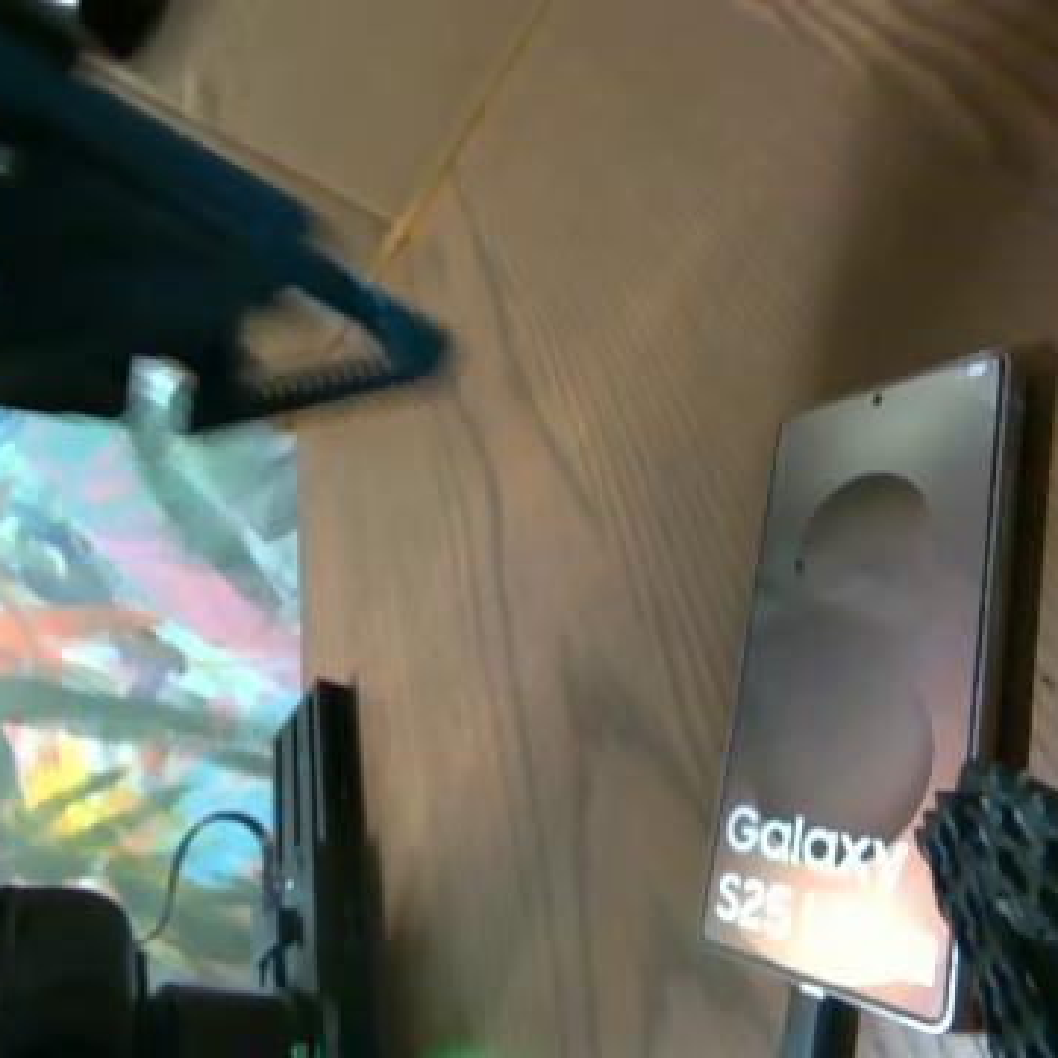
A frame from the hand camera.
Query: Depth estimate for the phone, please. (in centimetres)
Result: Around 25.0 cm.
Query: Please, the length of the phone in centimetres?
Result: Roughly 16.0 cm.
